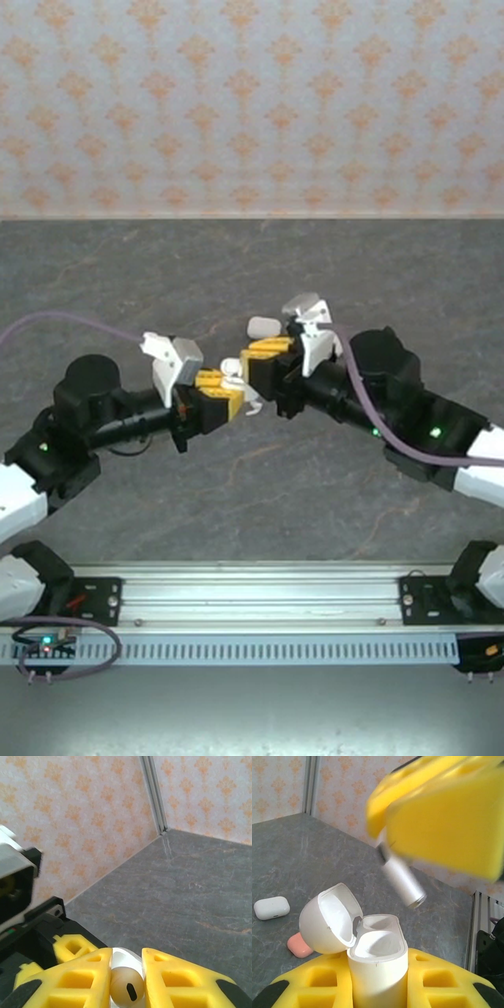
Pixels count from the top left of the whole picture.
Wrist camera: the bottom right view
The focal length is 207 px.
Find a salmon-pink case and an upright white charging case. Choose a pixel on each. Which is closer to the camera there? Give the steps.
Salmon-pink case: at (299, 945), depth ≈ 34.2 cm
Upright white charging case: at (377, 965), depth ≈ 6.2 cm
Compare the depths: 6.2 < 34.2
Closer: upright white charging case
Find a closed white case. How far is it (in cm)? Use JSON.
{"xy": [271, 908], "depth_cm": 38.3}
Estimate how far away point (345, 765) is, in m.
0.720
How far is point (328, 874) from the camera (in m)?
0.548
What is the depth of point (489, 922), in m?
0.590
